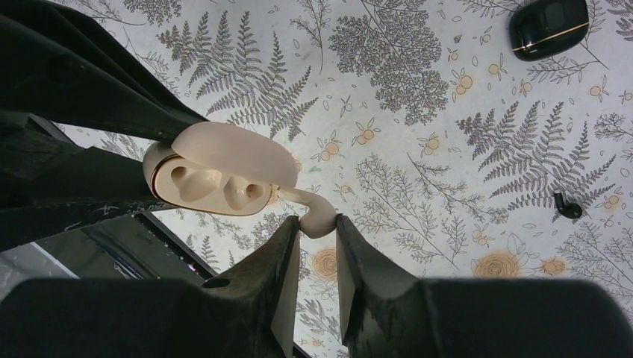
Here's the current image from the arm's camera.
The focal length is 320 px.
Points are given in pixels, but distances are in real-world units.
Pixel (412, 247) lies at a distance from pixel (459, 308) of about 32.0 cm.
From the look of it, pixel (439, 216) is 32.2 cm from the camera.
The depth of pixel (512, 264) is 33.0 cm.
